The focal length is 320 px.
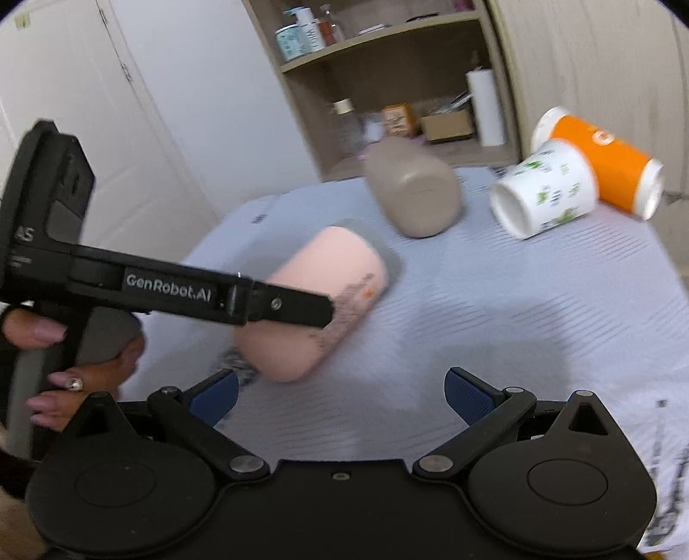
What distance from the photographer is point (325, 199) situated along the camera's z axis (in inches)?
16.67

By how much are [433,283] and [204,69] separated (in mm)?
1318

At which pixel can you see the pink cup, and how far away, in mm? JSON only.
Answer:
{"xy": [328, 275], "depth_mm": 196}

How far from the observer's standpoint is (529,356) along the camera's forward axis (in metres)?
0.160

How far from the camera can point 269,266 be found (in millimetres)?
339

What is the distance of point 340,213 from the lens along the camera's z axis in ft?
1.228

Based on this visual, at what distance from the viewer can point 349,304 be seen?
200mm

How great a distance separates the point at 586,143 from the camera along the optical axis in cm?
20.5

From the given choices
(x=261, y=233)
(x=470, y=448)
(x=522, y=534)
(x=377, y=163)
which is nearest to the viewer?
(x=522, y=534)

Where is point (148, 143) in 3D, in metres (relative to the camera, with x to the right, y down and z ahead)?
(-0.856, -0.690, 1.112)

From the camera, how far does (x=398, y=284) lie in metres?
0.246

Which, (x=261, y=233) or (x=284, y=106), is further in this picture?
(x=284, y=106)

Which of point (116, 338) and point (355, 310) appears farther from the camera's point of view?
point (355, 310)

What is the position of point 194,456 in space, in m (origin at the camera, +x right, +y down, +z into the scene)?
(-0.030, 0.033, 0.056)

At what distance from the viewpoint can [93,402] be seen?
68mm

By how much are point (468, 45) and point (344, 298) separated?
0.846 m

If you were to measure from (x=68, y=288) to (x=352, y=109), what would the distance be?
955mm

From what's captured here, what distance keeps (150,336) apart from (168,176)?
1230 millimetres
